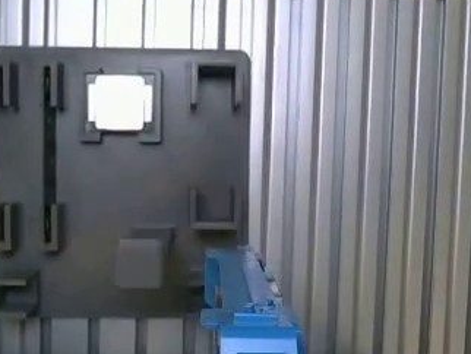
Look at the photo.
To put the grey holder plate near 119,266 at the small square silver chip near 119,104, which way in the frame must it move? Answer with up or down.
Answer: Up.
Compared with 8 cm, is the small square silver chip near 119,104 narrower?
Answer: Yes.
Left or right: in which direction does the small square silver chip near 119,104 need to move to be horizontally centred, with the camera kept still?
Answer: Right.
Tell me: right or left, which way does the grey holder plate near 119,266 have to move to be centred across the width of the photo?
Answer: Right.
